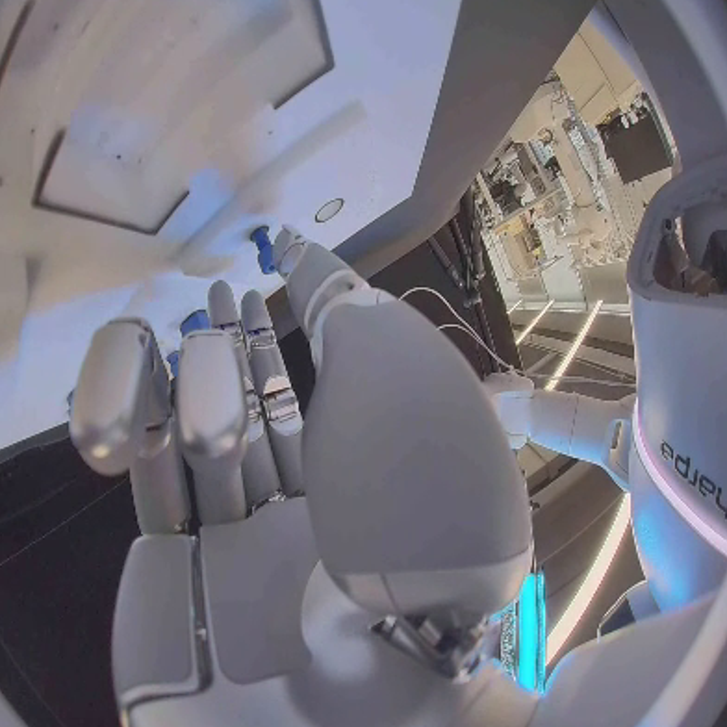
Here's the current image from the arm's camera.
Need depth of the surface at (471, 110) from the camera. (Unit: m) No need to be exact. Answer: 0.14 m
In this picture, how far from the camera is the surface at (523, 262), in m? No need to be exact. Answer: 3.24 m
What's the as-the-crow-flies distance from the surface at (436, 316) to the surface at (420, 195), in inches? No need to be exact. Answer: 17 in
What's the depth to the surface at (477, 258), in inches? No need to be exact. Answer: 25 in
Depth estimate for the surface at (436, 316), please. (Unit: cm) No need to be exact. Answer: 67 cm
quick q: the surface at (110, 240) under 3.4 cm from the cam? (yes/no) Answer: No
